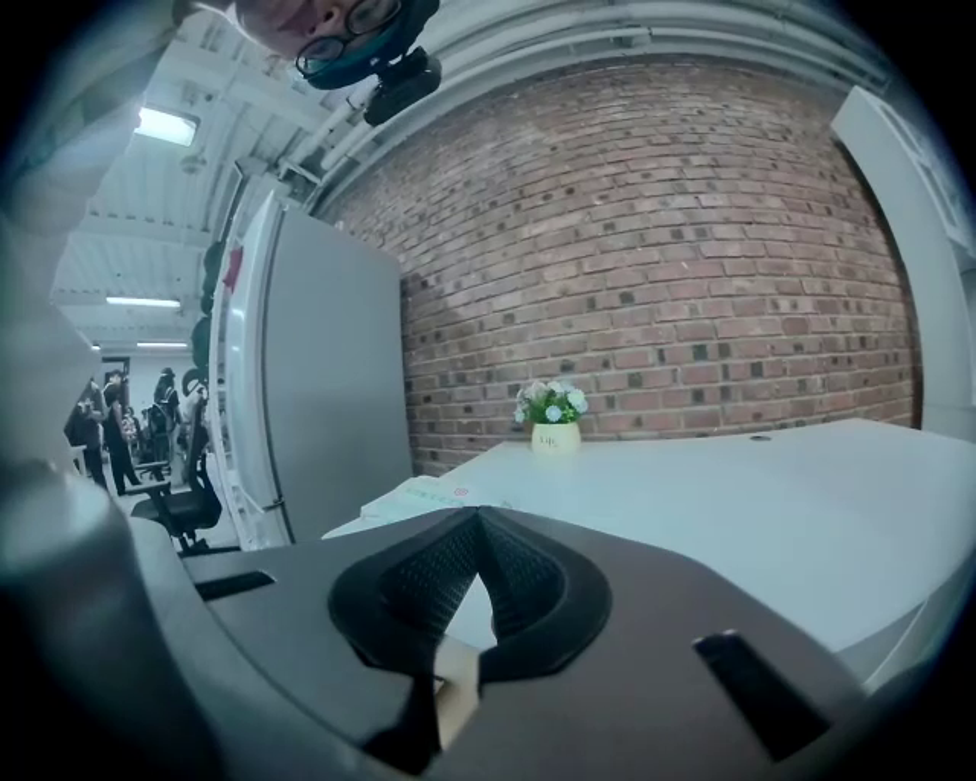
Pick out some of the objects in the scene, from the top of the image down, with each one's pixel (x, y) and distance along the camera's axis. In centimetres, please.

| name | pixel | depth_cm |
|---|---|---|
| white flower pot | [560, 438] | 52.3 |
| white paper | [421, 494] | 25.9 |

